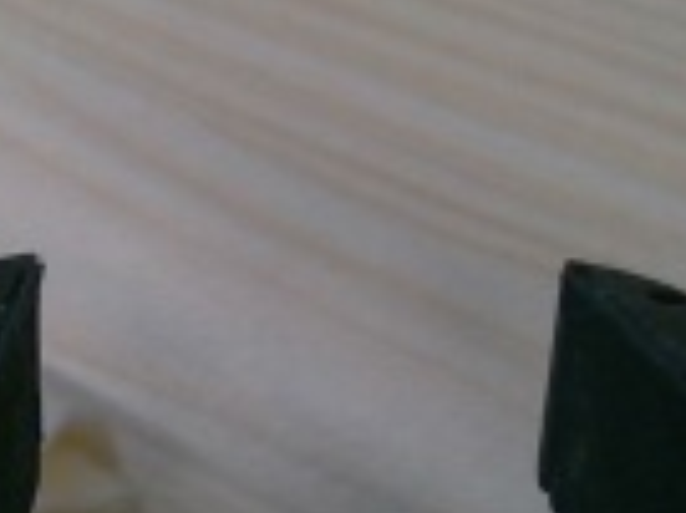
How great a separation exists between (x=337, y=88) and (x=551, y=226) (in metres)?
0.037

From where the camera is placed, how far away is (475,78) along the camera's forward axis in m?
0.167

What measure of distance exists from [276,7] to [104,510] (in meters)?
0.085

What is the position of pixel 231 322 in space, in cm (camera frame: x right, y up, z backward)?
(-1.5, -0.9, -14.5)

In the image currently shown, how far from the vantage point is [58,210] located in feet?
0.503

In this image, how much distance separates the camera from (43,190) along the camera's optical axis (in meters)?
0.155

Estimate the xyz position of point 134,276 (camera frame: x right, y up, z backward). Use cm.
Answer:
(-2.9, -0.3, -14.8)

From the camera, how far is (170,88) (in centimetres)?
16.5

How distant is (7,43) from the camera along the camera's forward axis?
0.169 m

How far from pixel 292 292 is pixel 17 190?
0.141 ft

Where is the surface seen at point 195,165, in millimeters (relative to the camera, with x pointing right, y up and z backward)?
(-22, 13, -158)

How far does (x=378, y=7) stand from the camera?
17.4cm

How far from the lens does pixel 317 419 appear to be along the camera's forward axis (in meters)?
0.139

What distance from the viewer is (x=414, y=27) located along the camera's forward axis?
172 millimetres

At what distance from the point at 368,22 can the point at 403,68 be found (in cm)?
1.0

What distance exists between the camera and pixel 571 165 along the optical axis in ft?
0.524
